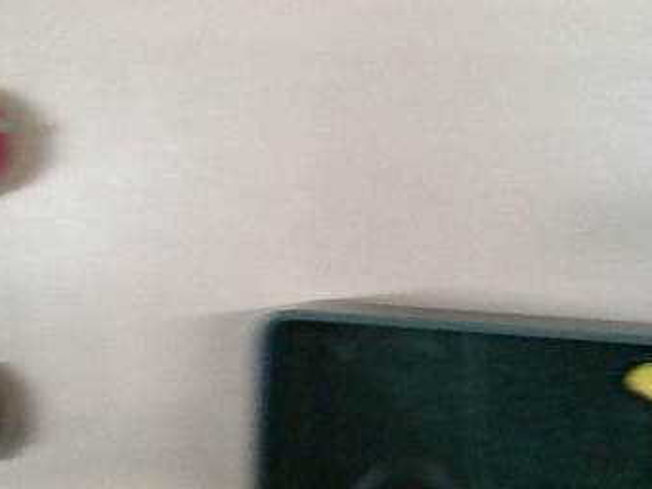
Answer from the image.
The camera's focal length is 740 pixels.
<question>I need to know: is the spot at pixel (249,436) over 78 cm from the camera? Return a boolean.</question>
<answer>False</answer>
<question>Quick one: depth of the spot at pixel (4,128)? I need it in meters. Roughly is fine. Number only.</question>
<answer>0.39</answer>
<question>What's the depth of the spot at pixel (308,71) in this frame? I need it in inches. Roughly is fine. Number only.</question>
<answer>16</answer>
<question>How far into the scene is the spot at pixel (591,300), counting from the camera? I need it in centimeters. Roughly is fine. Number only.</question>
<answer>41</answer>
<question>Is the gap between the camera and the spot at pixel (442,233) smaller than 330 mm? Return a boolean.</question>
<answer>False</answer>
